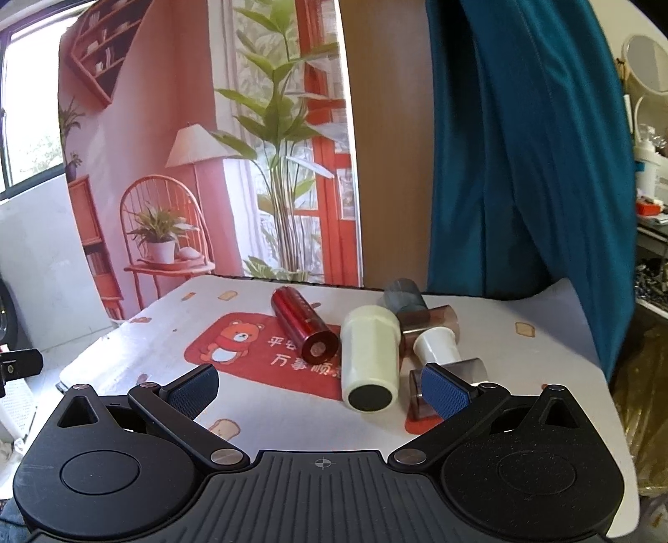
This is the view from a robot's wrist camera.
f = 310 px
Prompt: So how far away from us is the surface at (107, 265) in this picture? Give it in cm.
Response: 109.6 cm or so.

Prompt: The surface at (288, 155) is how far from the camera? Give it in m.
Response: Looks like 0.790 m.

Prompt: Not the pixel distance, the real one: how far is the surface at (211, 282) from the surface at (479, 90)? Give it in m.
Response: Straight line: 0.757 m.

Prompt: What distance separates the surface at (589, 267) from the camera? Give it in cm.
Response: Roughly 32.4 cm from the viewpoint.

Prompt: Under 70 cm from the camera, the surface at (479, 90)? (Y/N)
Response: Y

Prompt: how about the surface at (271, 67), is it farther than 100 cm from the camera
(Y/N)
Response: N

